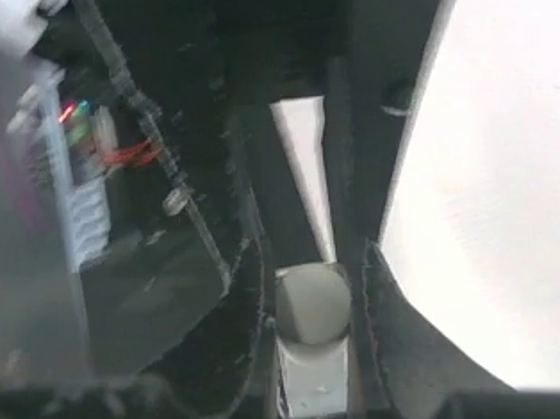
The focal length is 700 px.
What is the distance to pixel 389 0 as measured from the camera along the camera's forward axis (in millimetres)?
130

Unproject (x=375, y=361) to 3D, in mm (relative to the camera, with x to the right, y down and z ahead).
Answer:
(12, 18, 84)

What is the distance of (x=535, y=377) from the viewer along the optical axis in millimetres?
405

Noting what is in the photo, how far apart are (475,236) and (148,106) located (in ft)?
1.095

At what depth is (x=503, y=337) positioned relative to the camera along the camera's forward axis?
416 millimetres

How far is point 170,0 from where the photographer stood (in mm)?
124

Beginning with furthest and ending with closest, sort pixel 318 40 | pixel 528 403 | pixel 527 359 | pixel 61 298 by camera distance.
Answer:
1. pixel 61 298
2. pixel 527 359
3. pixel 318 40
4. pixel 528 403

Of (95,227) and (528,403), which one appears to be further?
(95,227)

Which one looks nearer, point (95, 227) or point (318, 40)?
point (318, 40)

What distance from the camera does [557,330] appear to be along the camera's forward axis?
1.346 ft

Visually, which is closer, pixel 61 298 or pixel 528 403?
pixel 528 403

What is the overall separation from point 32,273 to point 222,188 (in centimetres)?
37.1

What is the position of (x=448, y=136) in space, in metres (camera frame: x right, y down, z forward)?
(0.114, -0.050, 0.463)

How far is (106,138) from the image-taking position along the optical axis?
50.9 centimetres

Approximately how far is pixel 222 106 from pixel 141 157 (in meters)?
0.361

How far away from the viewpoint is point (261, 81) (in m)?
0.187

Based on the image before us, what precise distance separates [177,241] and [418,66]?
13.57 inches

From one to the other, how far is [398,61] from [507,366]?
314 mm

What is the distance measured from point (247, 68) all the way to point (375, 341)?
0.106m

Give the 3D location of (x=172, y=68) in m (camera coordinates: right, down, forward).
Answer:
(-0.021, -0.028, 0.137)

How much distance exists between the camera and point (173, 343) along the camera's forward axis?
45.3 cm

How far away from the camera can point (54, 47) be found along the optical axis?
39.2 centimetres

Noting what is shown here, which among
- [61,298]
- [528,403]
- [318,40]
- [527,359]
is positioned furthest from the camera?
[61,298]
